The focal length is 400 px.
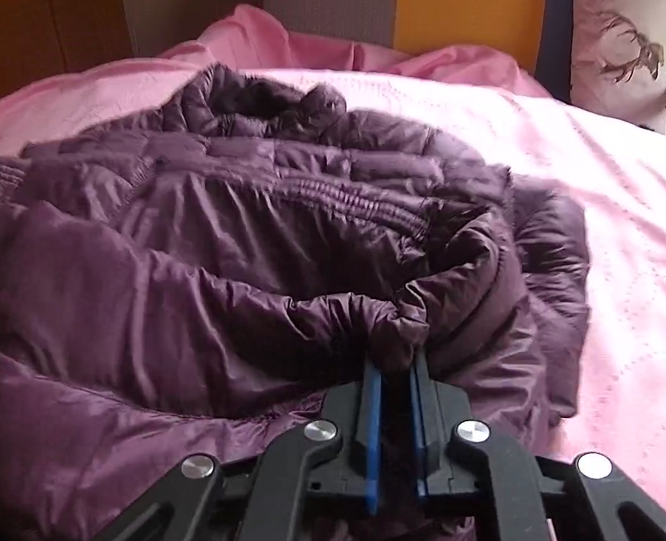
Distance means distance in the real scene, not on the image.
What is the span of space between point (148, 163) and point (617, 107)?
0.97 meters

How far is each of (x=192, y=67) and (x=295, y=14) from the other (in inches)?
18.84

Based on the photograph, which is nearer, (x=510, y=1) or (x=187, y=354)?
(x=187, y=354)

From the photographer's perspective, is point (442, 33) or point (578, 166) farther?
point (442, 33)

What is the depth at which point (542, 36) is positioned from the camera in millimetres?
760

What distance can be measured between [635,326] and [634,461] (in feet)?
0.33

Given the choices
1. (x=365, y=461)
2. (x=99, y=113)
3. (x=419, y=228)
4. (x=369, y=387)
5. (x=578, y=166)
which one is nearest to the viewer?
(x=365, y=461)

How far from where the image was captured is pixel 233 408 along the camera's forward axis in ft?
0.46

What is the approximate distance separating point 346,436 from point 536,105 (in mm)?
456

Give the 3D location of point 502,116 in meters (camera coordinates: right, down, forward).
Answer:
(0.182, -0.171, 0.379)

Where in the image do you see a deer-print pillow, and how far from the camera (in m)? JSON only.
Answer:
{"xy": [624, 30], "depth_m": 0.595}

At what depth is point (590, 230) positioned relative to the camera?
0.869ft

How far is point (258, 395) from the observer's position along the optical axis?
13.8cm

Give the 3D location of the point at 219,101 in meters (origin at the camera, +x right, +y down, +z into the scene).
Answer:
(-0.113, -0.159, 0.342)

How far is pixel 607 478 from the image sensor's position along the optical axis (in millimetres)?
53

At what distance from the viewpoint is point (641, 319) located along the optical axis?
0.678 ft

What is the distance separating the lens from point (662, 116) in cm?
68.9

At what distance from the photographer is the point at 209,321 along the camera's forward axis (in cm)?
14.9
